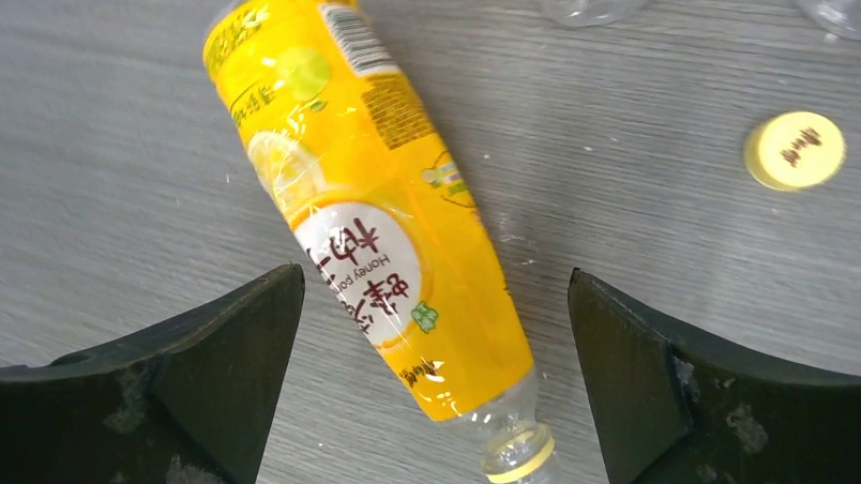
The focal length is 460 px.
<question>Going sideways, which direction moves the gripper away from the yellow cap located at (797,146): right or left?</question>
<answer>left</answer>
<question>Left or right: which way does the yellow cap located at (797,146) travel to reach the yellow-orange juice bottle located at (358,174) in this shot?</question>
<answer>left</answer>
<question>After a forward step of 7 cm, would the gripper's fingertips sit beyond the yellow cap located at (797,146)?</question>
<answer>Yes</answer>
